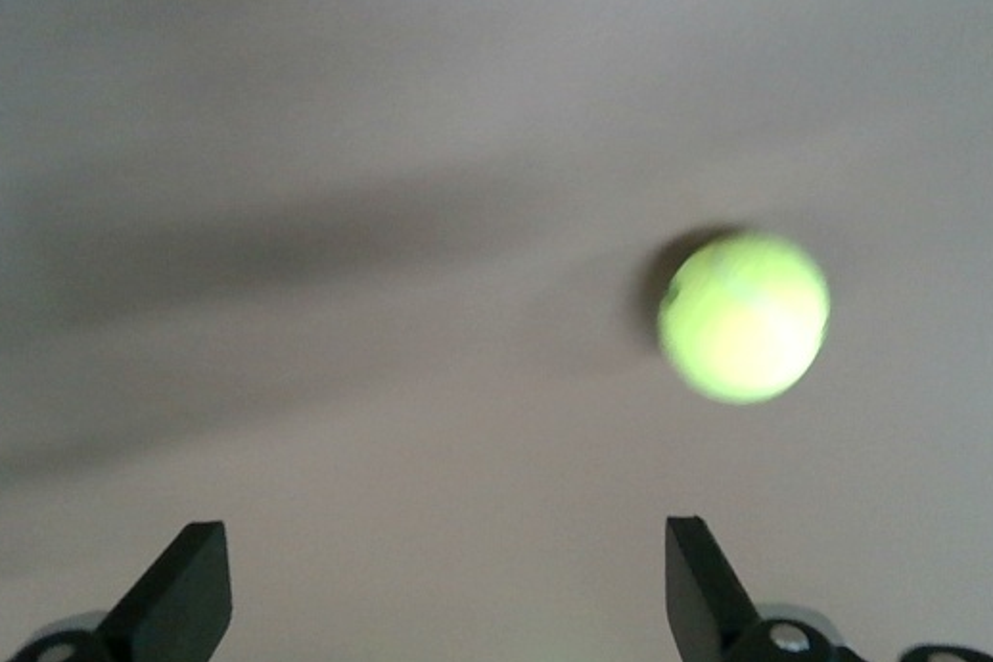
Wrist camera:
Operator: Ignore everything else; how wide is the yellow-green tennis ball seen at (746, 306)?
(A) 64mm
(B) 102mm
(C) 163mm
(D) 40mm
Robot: (A) 64mm
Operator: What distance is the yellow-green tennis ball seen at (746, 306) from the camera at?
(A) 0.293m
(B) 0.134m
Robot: (A) 0.293m
